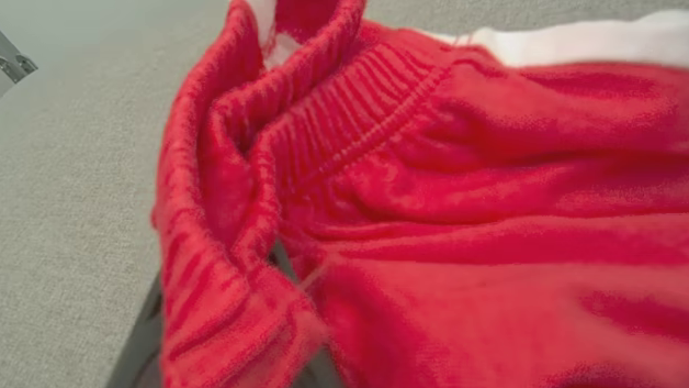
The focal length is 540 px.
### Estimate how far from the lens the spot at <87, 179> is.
301 mm

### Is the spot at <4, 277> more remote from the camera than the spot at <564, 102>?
yes

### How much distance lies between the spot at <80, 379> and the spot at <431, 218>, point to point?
162 mm

